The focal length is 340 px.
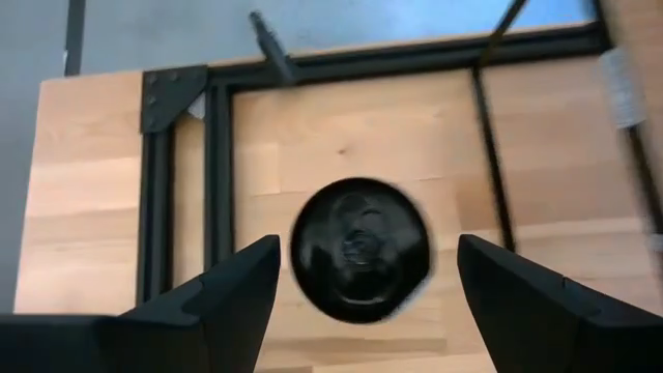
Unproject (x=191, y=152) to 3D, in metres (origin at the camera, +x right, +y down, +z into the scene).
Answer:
(-0.134, -0.035, 0.313)

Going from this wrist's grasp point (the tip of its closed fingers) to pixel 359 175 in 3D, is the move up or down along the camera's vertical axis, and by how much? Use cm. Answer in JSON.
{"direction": "up", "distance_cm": 3.2}

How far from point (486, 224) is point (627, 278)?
0.12 meters

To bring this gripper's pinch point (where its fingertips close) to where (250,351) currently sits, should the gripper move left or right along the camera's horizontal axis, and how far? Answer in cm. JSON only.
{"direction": "left", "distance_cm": 3.1}

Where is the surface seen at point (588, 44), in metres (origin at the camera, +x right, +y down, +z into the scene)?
(0.235, -0.134, 0.306)

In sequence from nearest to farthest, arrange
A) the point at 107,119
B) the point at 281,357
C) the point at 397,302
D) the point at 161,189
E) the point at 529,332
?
the point at 529,332 → the point at 397,302 → the point at 281,357 → the point at 161,189 → the point at 107,119

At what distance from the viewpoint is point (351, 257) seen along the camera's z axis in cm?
12.9

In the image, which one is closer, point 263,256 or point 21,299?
point 263,256

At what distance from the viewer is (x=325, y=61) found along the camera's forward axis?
1.040 ft

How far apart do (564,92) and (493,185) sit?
0.11m

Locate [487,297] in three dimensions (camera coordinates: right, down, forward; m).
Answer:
(0.040, 0.028, 0.087)

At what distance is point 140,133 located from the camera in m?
0.31

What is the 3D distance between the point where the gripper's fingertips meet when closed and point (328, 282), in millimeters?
29

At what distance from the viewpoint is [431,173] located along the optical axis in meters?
0.29

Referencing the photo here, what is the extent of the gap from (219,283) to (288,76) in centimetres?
26.9

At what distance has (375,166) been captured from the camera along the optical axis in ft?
0.98

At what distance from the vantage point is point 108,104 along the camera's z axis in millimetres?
322

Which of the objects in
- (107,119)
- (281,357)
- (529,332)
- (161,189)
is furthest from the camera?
(107,119)

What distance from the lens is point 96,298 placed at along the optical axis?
285 millimetres

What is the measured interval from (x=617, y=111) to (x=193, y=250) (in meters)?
0.40

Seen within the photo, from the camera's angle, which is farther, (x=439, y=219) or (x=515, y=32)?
(x=515, y=32)

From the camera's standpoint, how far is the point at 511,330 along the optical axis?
7.7 cm

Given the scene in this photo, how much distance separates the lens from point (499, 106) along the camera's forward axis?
11.93 inches

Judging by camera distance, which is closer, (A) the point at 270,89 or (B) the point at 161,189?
(B) the point at 161,189

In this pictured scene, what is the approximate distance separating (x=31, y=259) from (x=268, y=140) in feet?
0.78

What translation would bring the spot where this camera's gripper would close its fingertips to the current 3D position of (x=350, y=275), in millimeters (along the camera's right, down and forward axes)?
(-4, 14, 19)

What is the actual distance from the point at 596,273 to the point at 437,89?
0.665 feet
